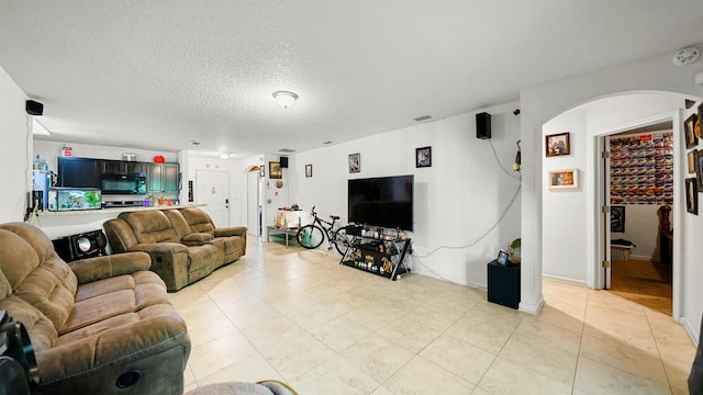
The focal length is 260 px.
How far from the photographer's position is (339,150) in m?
5.39

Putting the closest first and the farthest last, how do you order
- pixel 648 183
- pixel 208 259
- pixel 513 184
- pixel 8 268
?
1. pixel 8 268
2. pixel 513 184
3. pixel 208 259
4. pixel 648 183

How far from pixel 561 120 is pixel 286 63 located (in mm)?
3726

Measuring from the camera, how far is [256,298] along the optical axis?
10.1 ft

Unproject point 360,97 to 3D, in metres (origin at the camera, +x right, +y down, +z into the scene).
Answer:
(0.11, -1.13, 2.89)

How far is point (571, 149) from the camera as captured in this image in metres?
3.50

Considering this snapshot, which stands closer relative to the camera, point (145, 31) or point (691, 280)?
point (145, 31)

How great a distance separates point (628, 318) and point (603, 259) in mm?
1014

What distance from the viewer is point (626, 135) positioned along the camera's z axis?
4.69 metres

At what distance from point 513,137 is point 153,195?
7.17 m

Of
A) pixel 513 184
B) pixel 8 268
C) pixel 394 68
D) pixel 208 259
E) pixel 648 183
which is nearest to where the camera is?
pixel 8 268

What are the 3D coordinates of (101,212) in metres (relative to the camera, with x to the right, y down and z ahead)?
(-3.12, 0.19, 3.20)

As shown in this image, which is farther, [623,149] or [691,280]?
[623,149]

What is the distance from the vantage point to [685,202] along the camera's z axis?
2.38 meters

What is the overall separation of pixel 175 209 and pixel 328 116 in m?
3.25

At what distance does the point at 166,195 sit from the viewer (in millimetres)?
6090

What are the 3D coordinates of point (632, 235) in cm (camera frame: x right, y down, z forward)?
(516, 70, 471)

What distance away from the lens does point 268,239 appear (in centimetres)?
667

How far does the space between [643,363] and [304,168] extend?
5.86 metres

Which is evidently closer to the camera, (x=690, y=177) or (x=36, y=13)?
(x=36, y=13)

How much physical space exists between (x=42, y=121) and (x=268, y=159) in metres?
3.70

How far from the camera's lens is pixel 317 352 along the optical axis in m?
2.05

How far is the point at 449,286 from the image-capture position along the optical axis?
11.3 ft
